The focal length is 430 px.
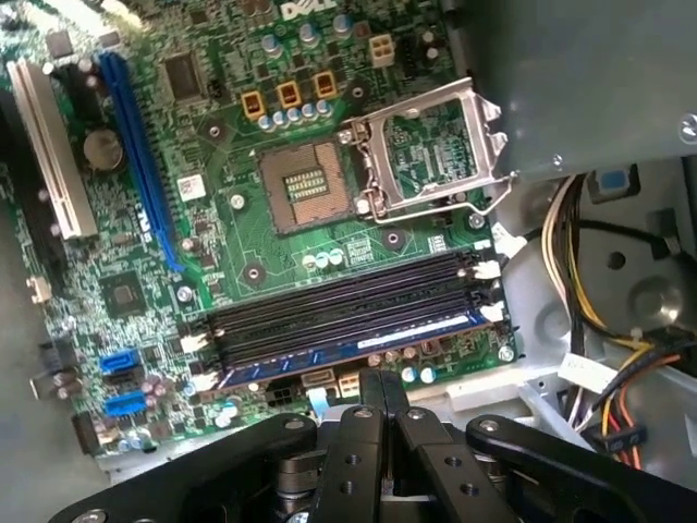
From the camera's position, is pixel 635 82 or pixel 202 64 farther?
pixel 202 64

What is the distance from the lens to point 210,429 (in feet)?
0.781

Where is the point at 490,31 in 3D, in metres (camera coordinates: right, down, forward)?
(0.060, -0.101, 0.182)

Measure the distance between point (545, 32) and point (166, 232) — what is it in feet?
0.598

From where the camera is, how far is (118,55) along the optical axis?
0.212 metres

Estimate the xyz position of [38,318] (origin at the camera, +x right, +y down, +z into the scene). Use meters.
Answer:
(-0.167, 0.028, 0.229)

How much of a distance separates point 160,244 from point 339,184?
0.319 ft

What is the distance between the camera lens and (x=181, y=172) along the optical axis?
22.0 cm

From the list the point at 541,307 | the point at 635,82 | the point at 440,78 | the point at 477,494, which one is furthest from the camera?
the point at 541,307

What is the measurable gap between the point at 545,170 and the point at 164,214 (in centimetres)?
17.5

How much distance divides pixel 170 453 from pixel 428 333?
0.557 feet

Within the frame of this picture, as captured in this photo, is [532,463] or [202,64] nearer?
[532,463]

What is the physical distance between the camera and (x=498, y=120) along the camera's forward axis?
18.8 cm

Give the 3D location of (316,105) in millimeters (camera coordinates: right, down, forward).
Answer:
(-16, -80, 213)

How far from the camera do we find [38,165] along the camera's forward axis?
21.5cm

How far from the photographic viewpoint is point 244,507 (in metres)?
0.097

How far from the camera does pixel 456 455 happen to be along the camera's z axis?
3.71 inches

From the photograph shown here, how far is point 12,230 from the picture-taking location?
0.225 m

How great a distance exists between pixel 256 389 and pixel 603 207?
0.205 m

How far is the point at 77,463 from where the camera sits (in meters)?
0.233

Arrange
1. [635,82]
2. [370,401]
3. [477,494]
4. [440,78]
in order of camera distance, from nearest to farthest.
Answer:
[477,494], [635,82], [370,401], [440,78]

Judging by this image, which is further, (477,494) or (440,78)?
(440,78)

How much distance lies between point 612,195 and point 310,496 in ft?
0.694
